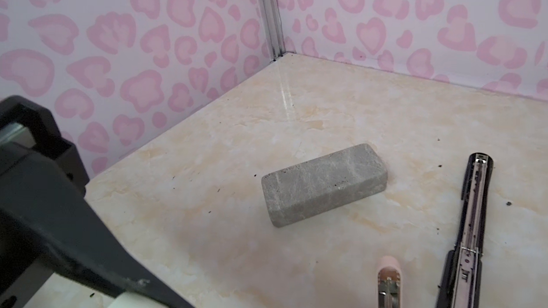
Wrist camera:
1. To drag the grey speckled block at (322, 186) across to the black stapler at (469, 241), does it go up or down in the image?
down
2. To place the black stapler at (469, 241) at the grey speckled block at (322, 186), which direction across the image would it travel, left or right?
left
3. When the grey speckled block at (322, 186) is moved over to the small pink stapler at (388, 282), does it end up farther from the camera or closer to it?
closer
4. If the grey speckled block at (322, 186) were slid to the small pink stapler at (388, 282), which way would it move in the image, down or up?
down
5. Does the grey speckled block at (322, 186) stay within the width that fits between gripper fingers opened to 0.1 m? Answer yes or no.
yes
